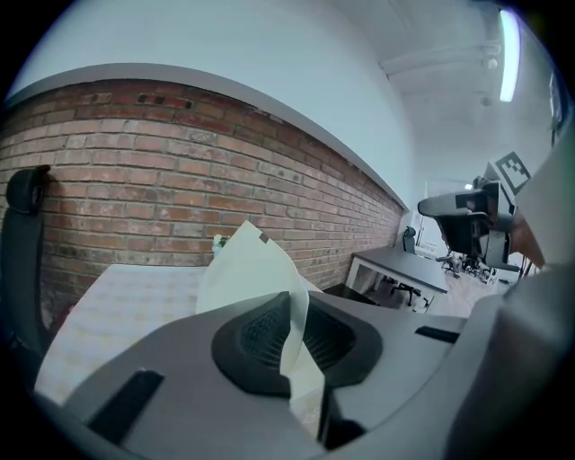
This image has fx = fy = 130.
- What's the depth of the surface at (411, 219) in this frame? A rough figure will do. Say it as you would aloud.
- One hundred ninety-nine centimetres
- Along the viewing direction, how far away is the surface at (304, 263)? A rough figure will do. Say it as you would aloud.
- Eighty-two centimetres
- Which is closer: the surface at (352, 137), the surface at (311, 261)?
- The surface at (352, 137)
